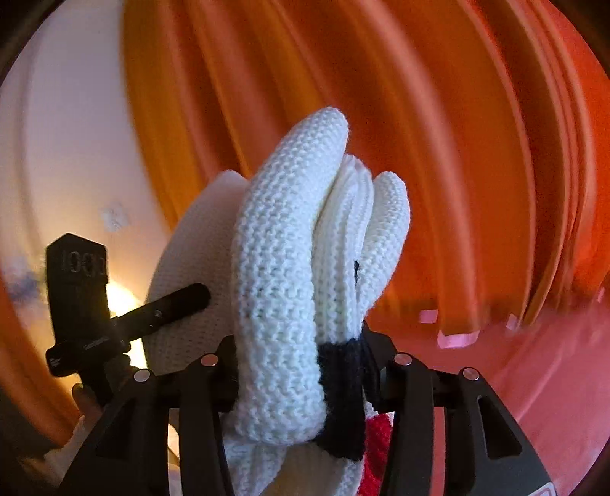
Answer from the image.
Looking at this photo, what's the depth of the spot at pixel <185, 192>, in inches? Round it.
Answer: 27 inches
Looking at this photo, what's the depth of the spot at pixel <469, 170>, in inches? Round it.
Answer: 13 inches
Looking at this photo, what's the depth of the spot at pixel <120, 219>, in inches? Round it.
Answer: 27 inches
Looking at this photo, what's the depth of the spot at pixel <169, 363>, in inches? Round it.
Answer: 5 inches
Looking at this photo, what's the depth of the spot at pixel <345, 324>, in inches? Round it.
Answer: 3 inches
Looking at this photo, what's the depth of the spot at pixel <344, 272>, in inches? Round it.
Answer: 4 inches
